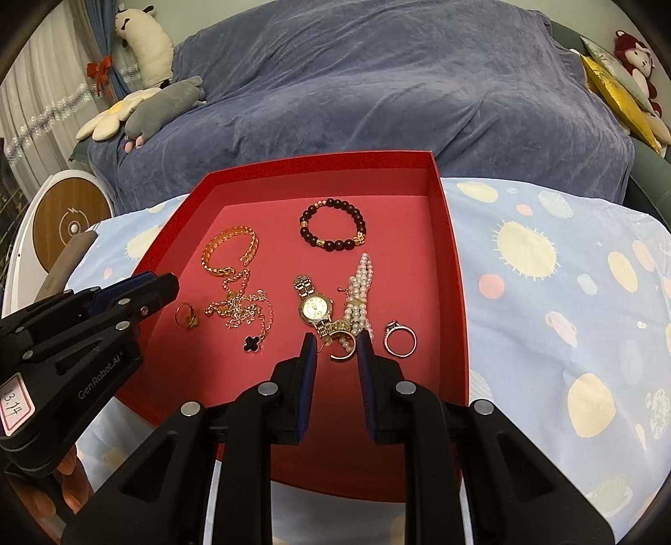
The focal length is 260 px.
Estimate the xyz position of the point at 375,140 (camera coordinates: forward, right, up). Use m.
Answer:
(0.597, 0.101, 0.339)

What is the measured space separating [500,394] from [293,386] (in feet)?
0.40

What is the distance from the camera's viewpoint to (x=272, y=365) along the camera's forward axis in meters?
0.16

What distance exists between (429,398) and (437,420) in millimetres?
10

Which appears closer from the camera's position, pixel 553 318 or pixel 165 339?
pixel 553 318

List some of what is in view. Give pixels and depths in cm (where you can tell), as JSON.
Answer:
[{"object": "gold chain", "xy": [241, 304]}, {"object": "red tray", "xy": [455, 268], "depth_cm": 12.1}, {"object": "silver ring", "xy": [401, 337]}]

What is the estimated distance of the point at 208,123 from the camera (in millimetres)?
667

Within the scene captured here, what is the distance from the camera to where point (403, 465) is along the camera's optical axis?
105mm

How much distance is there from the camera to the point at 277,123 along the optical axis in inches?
24.19

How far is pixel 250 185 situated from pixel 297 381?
0.23 m

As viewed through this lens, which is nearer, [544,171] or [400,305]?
[400,305]

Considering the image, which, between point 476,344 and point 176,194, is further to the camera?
point 176,194

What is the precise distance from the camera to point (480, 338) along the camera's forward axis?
14.4 centimetres

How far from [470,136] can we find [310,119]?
42.3 centimetres

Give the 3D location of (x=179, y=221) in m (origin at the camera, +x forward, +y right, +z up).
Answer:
(0.220, -0.155, 0.051)

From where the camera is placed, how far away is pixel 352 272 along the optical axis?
0.630 feet

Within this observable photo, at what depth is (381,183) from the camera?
9.10 inches

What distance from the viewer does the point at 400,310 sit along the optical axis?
16.5 cm
